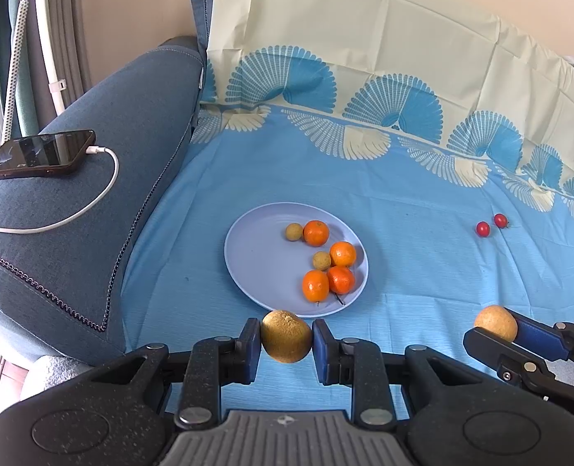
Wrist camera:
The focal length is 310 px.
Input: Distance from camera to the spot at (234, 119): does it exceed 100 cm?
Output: nope
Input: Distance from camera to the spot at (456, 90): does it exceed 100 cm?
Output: nope
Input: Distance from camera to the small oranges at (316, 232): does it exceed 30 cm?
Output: yep
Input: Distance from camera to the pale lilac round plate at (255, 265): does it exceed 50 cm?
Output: nope
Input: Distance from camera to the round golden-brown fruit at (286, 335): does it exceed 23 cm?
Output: nope
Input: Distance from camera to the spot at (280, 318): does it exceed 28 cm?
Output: nope
